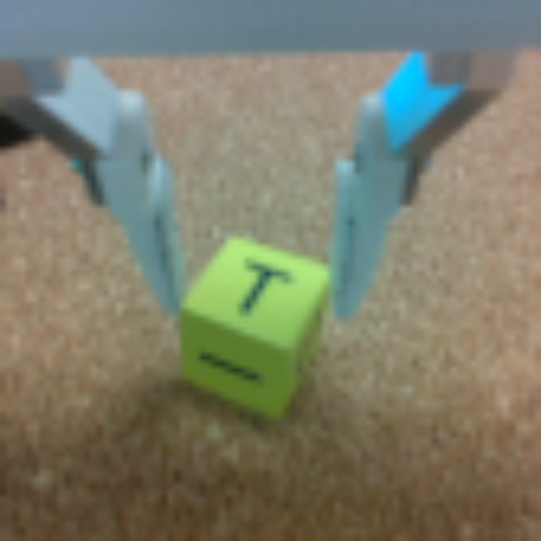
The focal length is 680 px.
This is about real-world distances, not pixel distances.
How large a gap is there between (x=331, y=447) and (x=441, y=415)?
0.124 ft

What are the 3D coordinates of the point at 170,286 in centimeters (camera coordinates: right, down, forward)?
(-3.0, 0.4, 19.3)

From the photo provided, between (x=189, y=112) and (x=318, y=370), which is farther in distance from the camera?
(x=189, y=112)

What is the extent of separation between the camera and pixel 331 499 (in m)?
0.190

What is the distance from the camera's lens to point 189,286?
242 mm

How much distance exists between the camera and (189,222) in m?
0.266

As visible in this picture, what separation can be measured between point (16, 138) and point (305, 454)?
18.5 cm

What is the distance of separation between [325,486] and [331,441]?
0.015m

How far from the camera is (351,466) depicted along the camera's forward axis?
7.76 inches

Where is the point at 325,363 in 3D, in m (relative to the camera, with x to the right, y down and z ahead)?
(0.016, 0.030, 0.223)

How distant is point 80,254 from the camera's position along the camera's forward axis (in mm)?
247

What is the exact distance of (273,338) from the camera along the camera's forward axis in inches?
7.19

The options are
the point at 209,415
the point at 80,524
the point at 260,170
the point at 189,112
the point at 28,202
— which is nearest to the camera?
the point at 80,524

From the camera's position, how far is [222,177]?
0.289 m

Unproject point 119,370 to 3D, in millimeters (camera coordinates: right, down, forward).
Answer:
(-49, 31, 213)

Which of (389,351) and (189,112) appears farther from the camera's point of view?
(189,112)

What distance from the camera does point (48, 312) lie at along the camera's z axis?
0.744 feet

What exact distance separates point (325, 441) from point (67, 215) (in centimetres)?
13.3

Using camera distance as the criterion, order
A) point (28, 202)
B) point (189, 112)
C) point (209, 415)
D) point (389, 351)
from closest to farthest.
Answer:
1. point (209, 415)
2. point (389, 351)
3. point (28, 202)
4. point (189, 112)

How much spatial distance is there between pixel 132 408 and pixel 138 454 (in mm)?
15

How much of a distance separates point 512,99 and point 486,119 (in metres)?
0.028

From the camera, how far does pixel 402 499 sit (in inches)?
7.55

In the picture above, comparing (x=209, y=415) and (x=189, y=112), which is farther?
(x=189, y=112)
